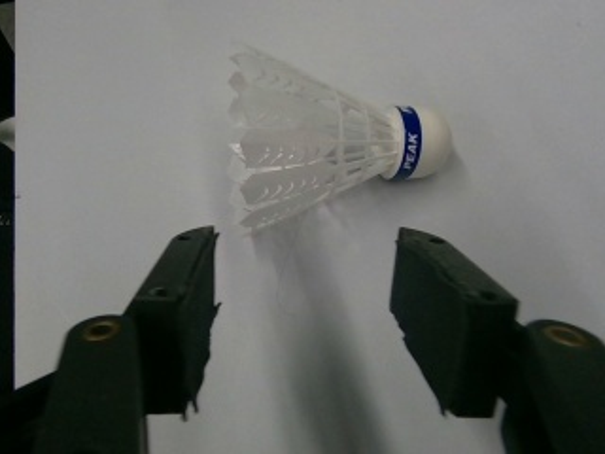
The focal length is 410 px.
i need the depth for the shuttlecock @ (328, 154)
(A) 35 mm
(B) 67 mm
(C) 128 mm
C
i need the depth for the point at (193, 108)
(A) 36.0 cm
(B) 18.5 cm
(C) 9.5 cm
B
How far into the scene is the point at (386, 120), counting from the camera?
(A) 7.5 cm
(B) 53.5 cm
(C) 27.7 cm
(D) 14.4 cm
D
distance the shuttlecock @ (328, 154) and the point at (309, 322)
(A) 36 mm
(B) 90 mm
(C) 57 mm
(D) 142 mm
C
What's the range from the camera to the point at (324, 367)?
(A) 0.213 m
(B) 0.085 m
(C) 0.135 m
C
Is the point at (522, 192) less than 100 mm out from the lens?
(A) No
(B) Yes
A
